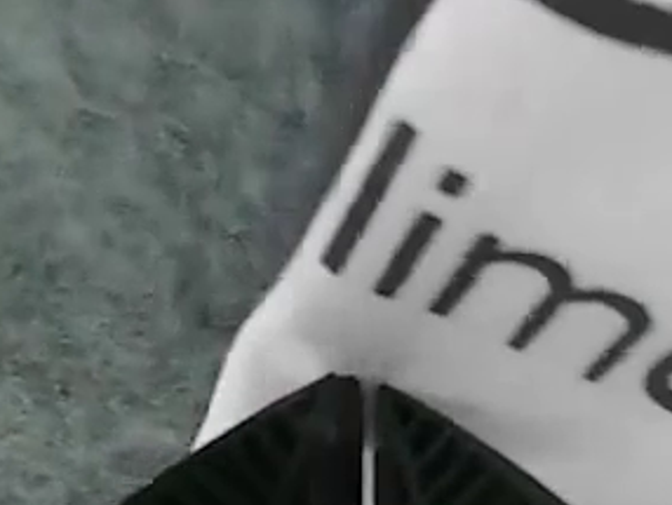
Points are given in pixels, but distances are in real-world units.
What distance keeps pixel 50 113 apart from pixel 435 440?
0.077 m

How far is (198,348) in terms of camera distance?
7.01 inches

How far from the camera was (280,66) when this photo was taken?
0.147 meters

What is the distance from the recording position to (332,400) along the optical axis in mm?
127

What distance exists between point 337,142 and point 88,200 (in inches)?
1.60

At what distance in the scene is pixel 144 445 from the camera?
19.3 centimetres

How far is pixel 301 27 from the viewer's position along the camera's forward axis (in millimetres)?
143

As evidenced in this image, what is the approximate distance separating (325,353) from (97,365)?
50 mm

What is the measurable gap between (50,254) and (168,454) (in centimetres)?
4.4

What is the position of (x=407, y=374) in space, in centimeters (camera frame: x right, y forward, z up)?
(1.0, 14.9, -1.7)

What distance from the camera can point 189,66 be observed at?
15.0 cm

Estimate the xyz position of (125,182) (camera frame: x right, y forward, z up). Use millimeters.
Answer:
(-31, 162, 11)

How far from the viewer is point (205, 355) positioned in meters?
0.179

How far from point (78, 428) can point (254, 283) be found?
4.8 cm

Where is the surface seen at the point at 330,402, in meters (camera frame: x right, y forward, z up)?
(-0.001, 0.127, -0.018)

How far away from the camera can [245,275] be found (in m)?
0.168

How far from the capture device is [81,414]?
191 millimetres

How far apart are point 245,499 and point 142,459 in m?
0.089
